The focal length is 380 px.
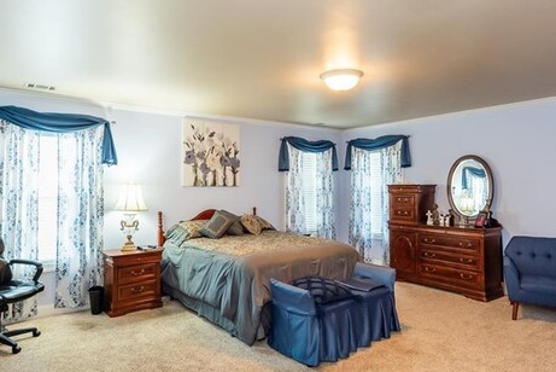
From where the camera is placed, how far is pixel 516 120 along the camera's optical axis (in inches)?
198

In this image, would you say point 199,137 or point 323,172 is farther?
point 323,172

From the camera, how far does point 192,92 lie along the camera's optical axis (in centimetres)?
429

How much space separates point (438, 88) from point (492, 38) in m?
1.45

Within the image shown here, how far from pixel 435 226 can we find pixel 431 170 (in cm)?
100

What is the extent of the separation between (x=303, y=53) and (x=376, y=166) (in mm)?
4017

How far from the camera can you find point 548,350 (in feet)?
10.9

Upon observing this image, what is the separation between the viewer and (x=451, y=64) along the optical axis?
338cm

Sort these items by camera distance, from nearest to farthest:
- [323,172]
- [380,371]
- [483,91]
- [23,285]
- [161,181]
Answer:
[380,371] < [23,285] < [483,91] < [161,181] < [323,172]

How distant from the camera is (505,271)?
4.22 meters

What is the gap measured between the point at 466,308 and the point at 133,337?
371 cm

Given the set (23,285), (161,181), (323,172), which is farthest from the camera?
(323,172)

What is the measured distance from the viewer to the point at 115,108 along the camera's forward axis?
486cm

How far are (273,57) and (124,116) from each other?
2.64 metres

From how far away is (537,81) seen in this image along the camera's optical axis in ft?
12.9

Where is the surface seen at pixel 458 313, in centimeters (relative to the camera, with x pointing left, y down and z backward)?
(-204, 144, -433)

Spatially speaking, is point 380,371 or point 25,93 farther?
point 25,93

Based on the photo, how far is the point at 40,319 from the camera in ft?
13.6

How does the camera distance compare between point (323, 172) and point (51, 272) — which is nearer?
point (51, 272)

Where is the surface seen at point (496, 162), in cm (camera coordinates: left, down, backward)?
(-294, -31, -523)

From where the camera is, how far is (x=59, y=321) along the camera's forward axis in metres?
4.08

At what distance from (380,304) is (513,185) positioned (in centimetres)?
280

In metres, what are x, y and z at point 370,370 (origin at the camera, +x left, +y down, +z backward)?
(-0.72, 1.44, -2.97)
